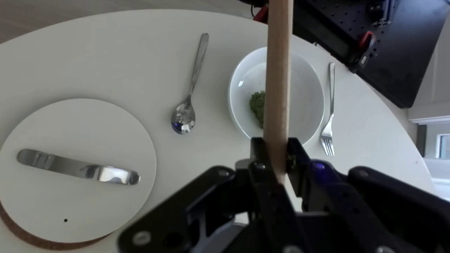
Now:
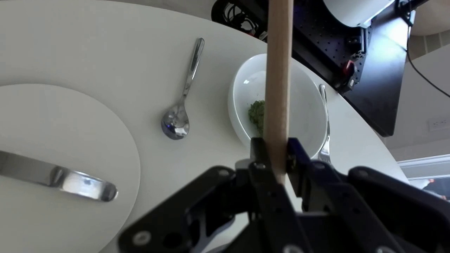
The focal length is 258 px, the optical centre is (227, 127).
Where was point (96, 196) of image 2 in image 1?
[124, 182]
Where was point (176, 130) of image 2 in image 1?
[182, 127]
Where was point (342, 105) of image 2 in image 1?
[353, 82]
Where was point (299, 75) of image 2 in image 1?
[300, 63]
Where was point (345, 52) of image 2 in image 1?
[365, 21]
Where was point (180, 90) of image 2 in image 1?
[187, 88]
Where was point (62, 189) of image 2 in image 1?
[97, 179]
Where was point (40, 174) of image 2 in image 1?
[80, 170]
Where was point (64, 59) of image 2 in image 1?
[90, 73]
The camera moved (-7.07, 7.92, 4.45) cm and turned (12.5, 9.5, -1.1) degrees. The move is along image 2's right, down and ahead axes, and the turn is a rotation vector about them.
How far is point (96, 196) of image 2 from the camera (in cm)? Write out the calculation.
Match in image 1: (124, 182)
Lens distortion: small
Without the rotation = (124, 182) rotated by (-12.5, -9.5, 1.1) degrees = (57, 250)
Disparity in y = 250 - 196 = 54 px
Pixels from centre = 250 - 127 = 123 px
Depth = (focal length × move down - pixels from centre × move ahead) / disparity = (258 × 7.92 - 123 × 4.45) / 54 = (2043.36 - 547.35) / 54 = 1496.01 / 54 = 27.7 cm
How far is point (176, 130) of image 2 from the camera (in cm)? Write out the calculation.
Match in image 1: (182, 127)
Lens distortion: small
Without the rotation = (182, 127) rotated by (-12.5, -9.5, 1.1) degrees = (134, 184)
Disparity in y = 184 - 130 = 54 px
Pixels from centre = 184 - 127 = 57 px
Depth = (focal length × move down - pixels from centre × move ahead) / disparity = (258 × 7.92 - 57 × 4.45) / 54 = (2043.36 - 253.65) / 54 = 1789.71 / 54 = 33.1 cm
